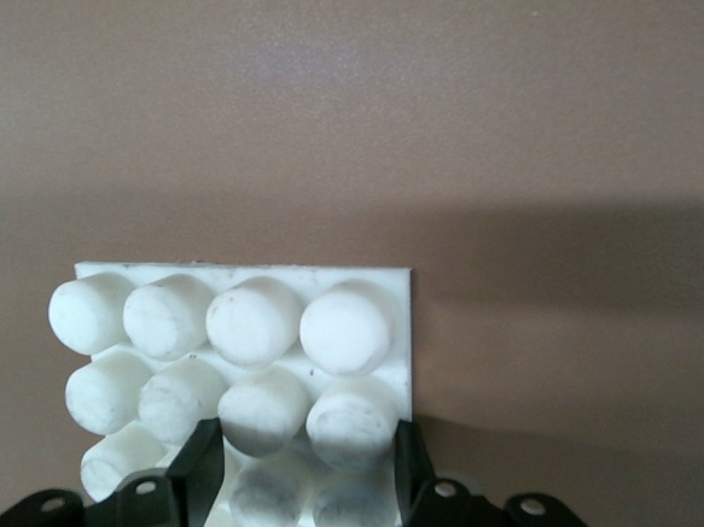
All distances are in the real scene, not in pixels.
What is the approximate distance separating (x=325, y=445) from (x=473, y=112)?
106mm

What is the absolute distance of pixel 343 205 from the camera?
0.148m

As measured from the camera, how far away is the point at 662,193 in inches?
4.90

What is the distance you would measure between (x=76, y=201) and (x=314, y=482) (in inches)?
5.33

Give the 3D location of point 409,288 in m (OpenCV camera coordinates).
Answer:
(0.018, 0.008, 0.144)

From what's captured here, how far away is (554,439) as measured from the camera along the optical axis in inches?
5.69

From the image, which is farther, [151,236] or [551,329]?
[151,236]

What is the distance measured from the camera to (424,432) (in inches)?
6.12

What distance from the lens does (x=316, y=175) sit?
0.485 ft

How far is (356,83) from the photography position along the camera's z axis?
139 mm

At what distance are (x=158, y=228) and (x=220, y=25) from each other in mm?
71

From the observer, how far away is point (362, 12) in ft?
0.443

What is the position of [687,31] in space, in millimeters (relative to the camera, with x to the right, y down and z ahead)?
(82, -57, 117)

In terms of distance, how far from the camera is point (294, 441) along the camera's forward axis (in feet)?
0.513

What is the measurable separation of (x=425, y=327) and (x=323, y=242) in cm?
4.2

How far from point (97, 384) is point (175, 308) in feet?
0.146

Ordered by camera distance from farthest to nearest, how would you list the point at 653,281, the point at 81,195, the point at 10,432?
the point at 10,432, the point at 81,195, the point at 653,281

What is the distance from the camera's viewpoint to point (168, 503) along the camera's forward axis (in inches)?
4.18

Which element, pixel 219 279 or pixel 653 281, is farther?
pixel 219 279

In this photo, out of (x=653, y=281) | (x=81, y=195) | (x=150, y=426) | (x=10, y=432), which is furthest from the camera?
(x=10, y=432)

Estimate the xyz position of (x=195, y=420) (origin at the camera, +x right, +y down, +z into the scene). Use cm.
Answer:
(-5.1, 5.1, 15.0)

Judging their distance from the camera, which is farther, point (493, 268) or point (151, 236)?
point (151, 236)

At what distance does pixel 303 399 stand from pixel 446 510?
0.059 meters
